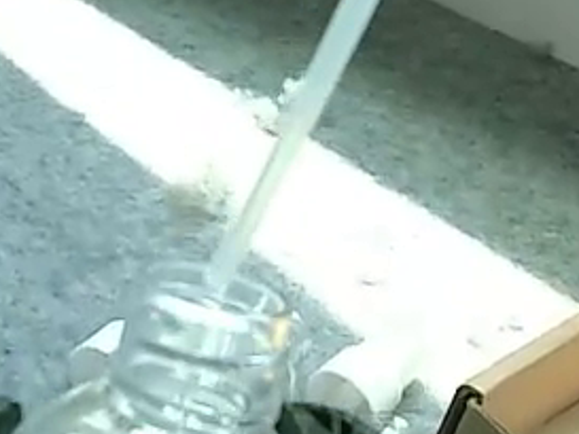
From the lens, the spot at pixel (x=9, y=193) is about 33.3 cm away.
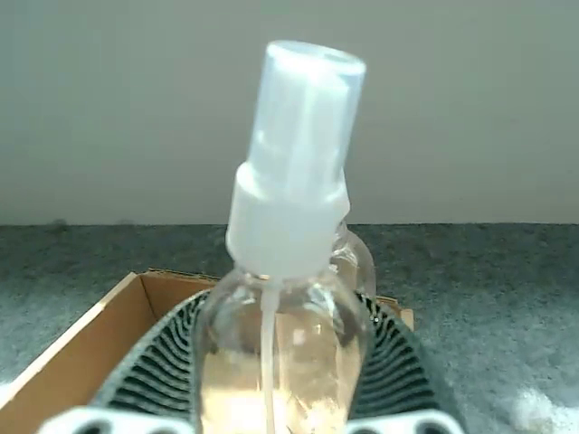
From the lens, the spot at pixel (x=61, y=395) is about 17.7 cm away.
